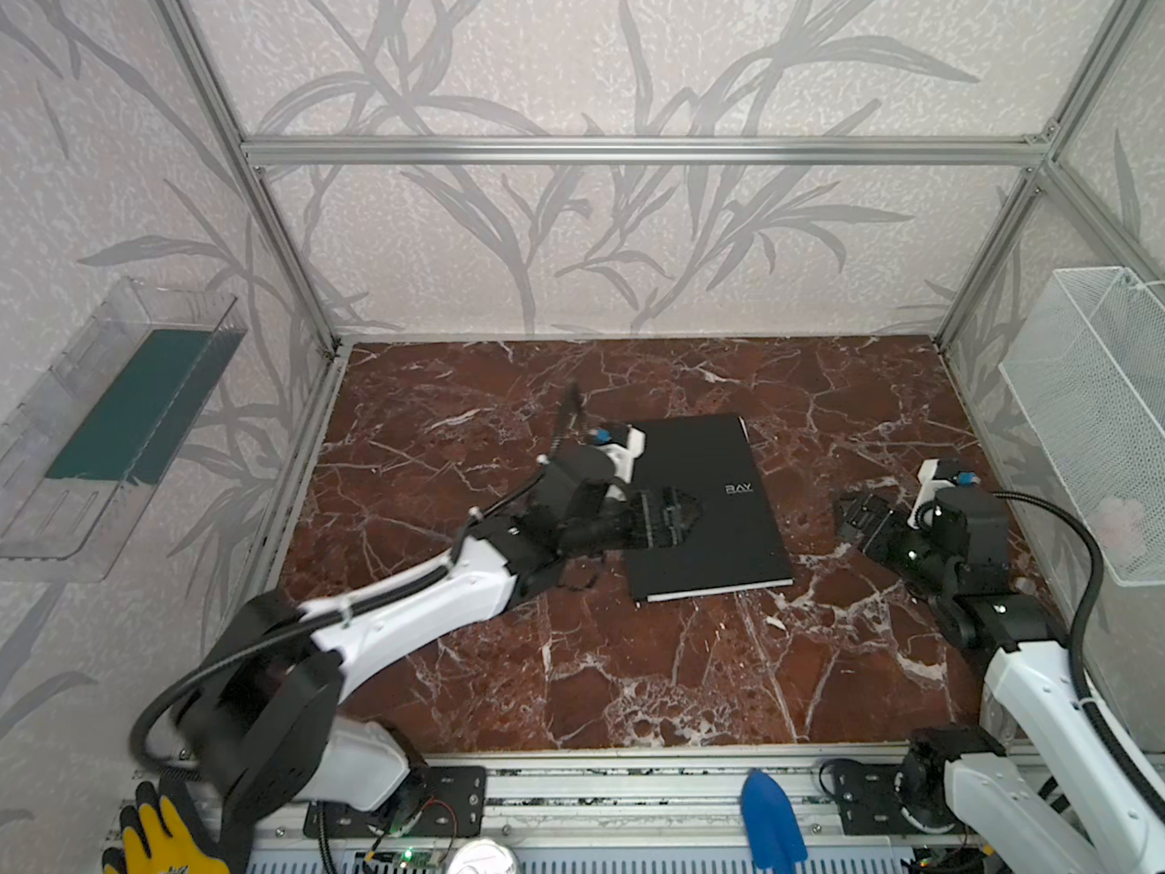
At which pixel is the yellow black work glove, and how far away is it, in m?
(167, 865), 0.692 m
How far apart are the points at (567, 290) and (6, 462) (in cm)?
80.3
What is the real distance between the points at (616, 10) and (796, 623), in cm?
85.3
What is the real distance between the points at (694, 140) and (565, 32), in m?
0.241
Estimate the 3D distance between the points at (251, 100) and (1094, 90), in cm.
116.6
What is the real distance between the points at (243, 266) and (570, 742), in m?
0.842
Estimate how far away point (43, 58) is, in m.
0.650
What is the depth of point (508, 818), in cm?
74.7
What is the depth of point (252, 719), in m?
0.440
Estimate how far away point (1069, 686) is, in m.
0.519
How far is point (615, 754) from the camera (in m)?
0.804
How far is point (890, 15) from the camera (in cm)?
85.0
